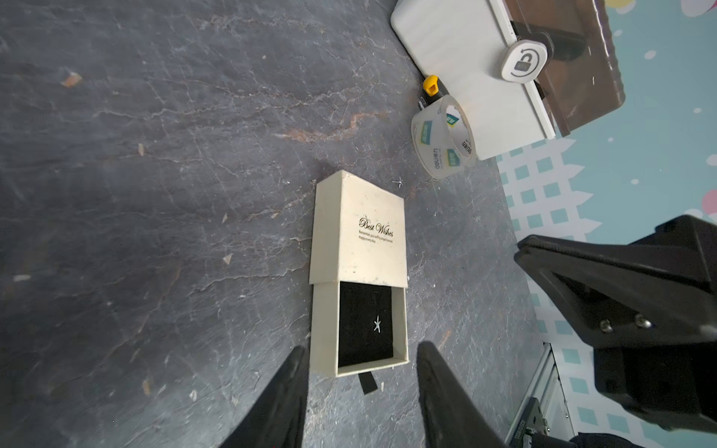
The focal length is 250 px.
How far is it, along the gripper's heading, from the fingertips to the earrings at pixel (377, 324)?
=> ~8.3 centimeters
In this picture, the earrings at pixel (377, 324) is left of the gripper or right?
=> right
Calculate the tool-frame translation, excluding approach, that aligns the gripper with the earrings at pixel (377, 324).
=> right by 1.3 centimeters, down by 7.6 centimeters
